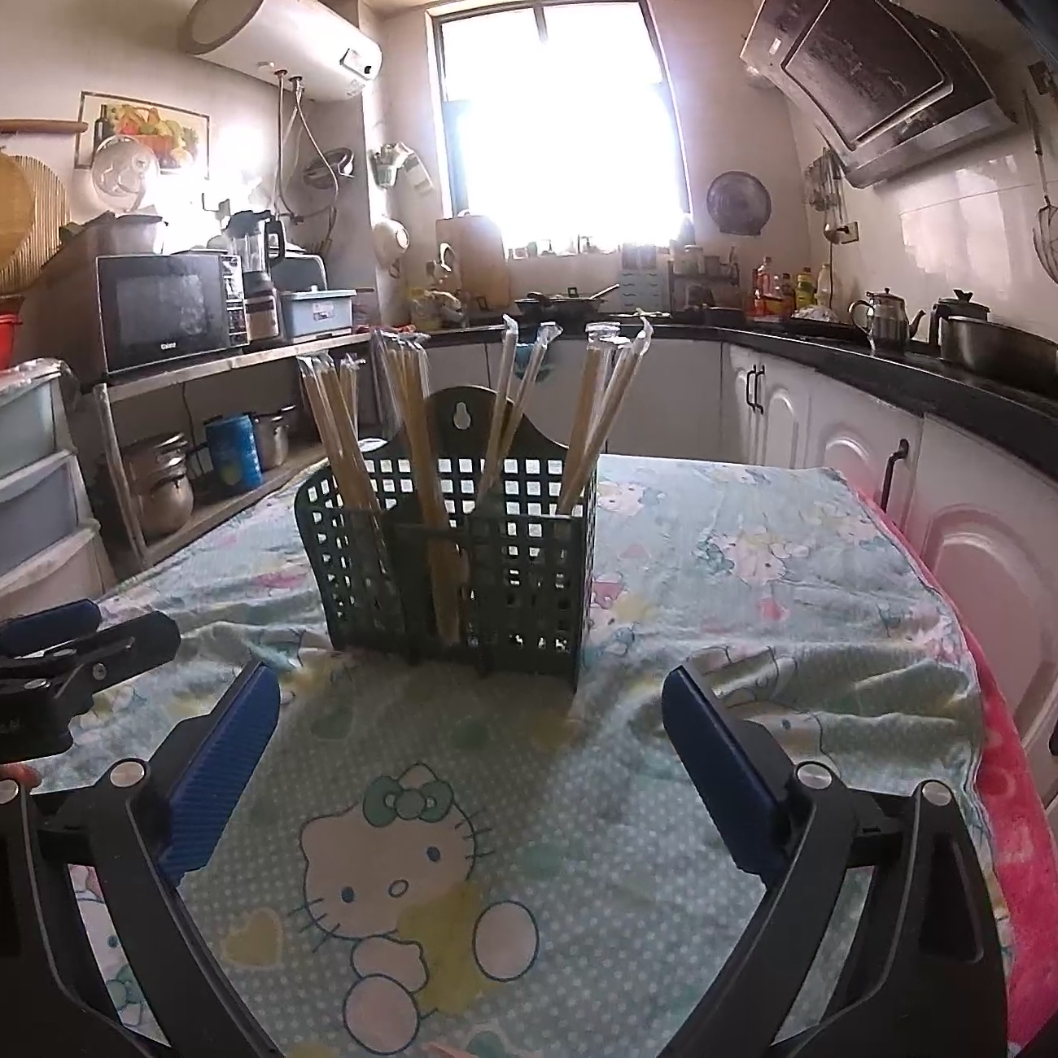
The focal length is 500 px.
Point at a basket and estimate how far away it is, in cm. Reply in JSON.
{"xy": [526, 560], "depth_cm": 26.4}
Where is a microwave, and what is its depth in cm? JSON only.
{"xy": [120, 313], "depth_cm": 77.0}
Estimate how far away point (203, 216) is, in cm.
127.5
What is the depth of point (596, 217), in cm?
190.8
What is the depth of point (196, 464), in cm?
135.4
